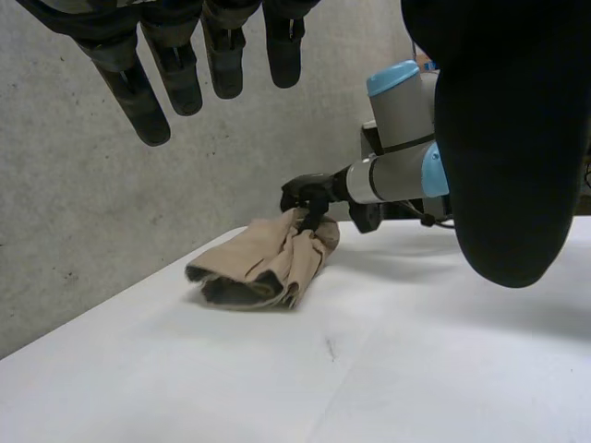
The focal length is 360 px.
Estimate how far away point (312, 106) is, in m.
1.365
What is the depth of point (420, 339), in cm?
38.6
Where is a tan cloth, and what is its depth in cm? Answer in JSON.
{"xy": [245, 267], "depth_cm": 53.6}
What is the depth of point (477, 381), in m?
0.316
